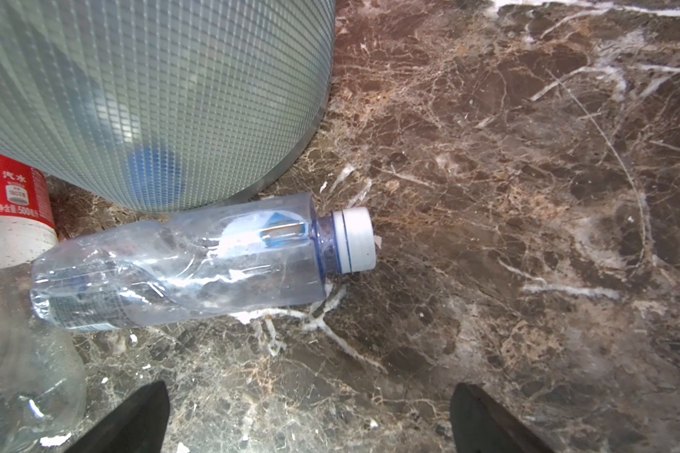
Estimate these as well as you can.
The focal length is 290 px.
Consider two statements: the bottle near (248, 256) is to the right of the white cap near (352, 220), and the bottle near (248, 256) is to the left of the white cap near (352, 220). Which statement holds, the first claim or the second claim?
Answer:
the second claim
If you tore the picture into two strips with a vertical tear separating the white cap near (352, 220) from the bottle near (248, 256), which strip would the white cap near (352, 220) be on, the right or left strip?
Answer:
right
